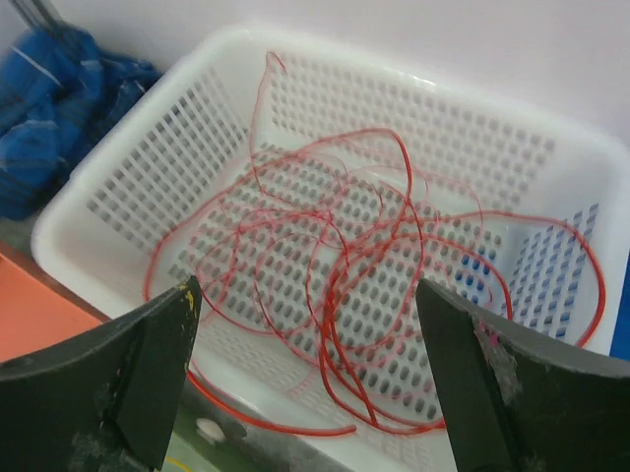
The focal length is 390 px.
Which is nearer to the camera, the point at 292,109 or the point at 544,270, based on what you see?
the point at 544,270

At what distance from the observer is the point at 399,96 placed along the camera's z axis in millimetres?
315

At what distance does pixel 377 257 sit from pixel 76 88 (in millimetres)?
343

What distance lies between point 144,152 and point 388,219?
0.711 ft

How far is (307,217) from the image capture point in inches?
14.25

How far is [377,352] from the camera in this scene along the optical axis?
0.303 metres

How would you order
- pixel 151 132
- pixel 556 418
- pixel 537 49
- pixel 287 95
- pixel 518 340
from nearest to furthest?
pixel 556 418 → pixel 518 340 → pixel 537 49 → pixel 151 132 → pixel 287 95

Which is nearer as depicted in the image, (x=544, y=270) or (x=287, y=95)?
(x=544, y=270)

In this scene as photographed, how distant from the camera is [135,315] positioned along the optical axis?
0.107 metres

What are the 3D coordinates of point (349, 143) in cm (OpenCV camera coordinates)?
(3.5, -9.0, 37.0)

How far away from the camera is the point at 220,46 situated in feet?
1.094

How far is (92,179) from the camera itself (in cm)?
28.0

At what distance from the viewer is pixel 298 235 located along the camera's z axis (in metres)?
0.355

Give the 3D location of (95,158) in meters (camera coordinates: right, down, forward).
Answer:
(-0.161, -0.058, 0.283)

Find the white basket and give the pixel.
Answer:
[90,210]

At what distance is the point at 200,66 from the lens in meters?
0.327

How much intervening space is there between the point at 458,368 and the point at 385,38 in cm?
26.7

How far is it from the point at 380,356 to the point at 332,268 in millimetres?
83
